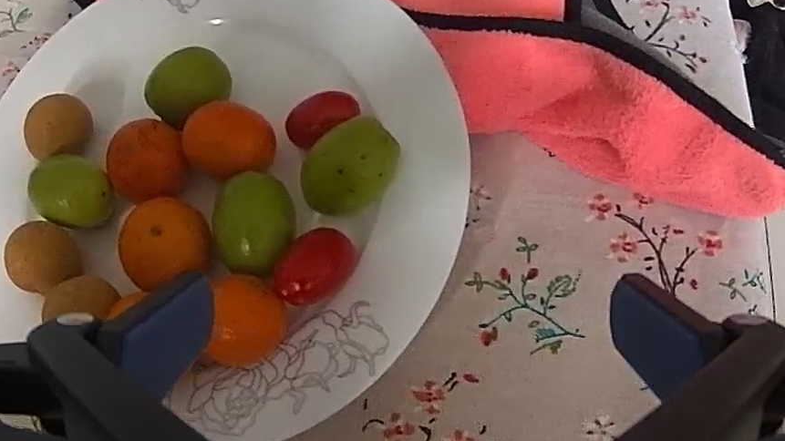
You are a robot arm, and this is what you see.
Identify the one closer to the camera: the pink towel seen at x=539, y=54 or the white plate seen at x=295, y=29. Reply in plain English. Answer: Should be the pink towel.
How wide should I open the fingers to get around the small red fruit seen at x=321, y=259? Reply in plain English. Answer: 2.8 cm
What's the length of the vector from the small red fruit seen at x=321, y=259 to the white plate seen at x=295, y=29? Reply in plain English. Answer: ~10.4 cm
